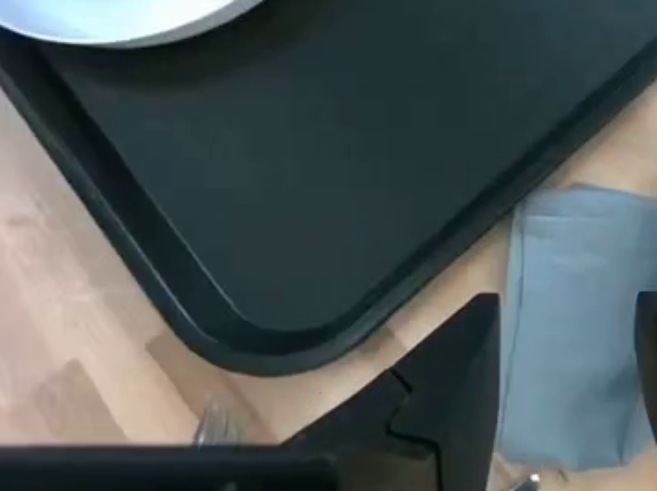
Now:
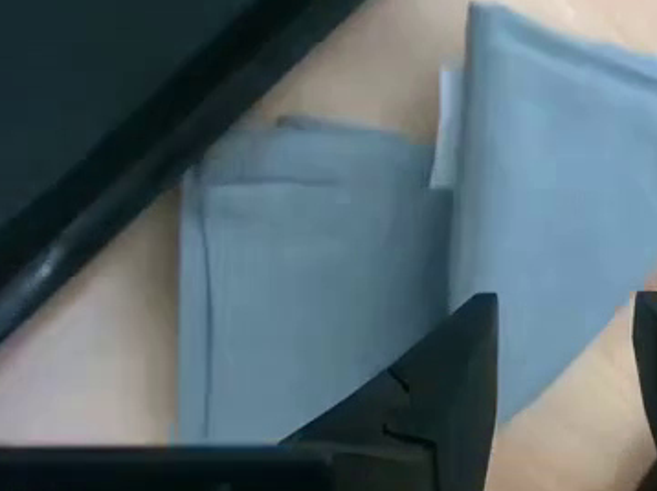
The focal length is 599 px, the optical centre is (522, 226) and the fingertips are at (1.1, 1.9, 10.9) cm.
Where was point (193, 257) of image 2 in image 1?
[516, 259]
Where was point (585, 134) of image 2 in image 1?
out of view
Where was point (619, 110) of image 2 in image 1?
out of view
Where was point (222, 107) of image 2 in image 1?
[538, 169]
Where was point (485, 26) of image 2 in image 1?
out of view
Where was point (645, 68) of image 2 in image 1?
out of view
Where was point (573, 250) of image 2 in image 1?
out of view
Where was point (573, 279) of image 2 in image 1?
out of view
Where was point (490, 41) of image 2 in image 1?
out of view
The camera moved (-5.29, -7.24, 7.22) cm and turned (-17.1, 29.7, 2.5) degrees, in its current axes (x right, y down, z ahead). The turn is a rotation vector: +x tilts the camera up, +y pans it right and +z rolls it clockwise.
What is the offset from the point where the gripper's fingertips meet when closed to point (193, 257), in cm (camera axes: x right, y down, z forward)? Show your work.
In image 1: (516, 259)
Lens distortion: small
Without the rotation = (516, 259) rotated by (17.1, -29.7, -2.5) degrees = (161, 71)
Parallax in y = 71 - 257 = -186 px
Pixels from centre = 71 - 226 = -155 px
Depth = (focal length × move down - pixels from centre × move ahead) / parallax = (599 × (-7.24) - (-155) × 7.22) / (-186) = (-4336.76 - (-1119.1)) / (-186) = -3217.66 / (-186) = 17.3 cm
Right of the camera = (x - centre x) × depth / focal length = (193 - 522) × 17.3 / 599 = -9.5 cm
Down from the camera = (y - centre y) × depth / focal length = (257 - 226) × 17.3 / 599 = 0.9 cm
Offset = (right, down, depth) - fingertips = (-9.5, 0.9, 17.3) - (1.1, 1.9, 10.9) = (-10.6, -1.0, 6.4) cm
Is that point where the fingertips would close? no
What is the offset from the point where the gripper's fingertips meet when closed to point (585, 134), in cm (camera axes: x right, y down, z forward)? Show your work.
In image 1: out of view, so can't triangulate
Depth by eye ≈ 19.6 cm
Right of the camera = (x - centre x) × depth / focal length = (585 - 522) × 19.6 / 599 = 2.1 cm
Down from the camera = (y - centre y) × depth / focal length = (134 - 226) × 19.6 / 599 = -3.0 cm
Offset = (right, down, depth) - fingertips = (2.1, -3.0, 19.6) - (1.1, 1.9, 10.9) = (1.0, -4.9, 8.7) cm
Is that point where the fingertips would close? no
